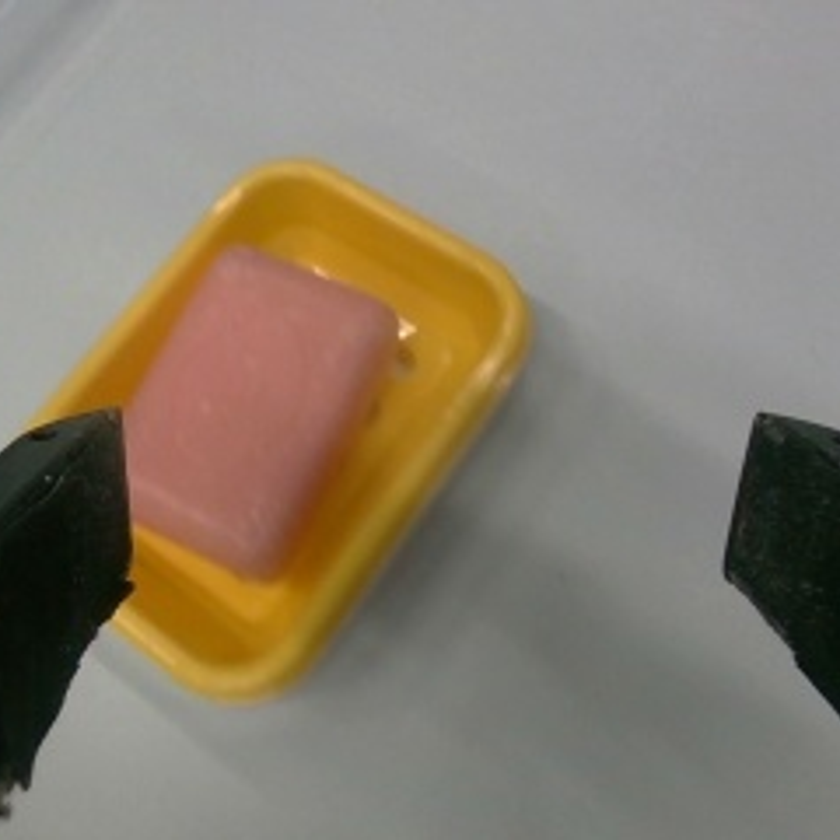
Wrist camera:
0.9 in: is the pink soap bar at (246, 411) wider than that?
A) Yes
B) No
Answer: A)
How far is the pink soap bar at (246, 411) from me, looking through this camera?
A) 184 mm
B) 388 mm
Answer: A)
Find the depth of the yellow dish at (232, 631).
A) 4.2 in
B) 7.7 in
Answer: B)
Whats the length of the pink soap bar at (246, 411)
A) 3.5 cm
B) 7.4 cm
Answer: B)
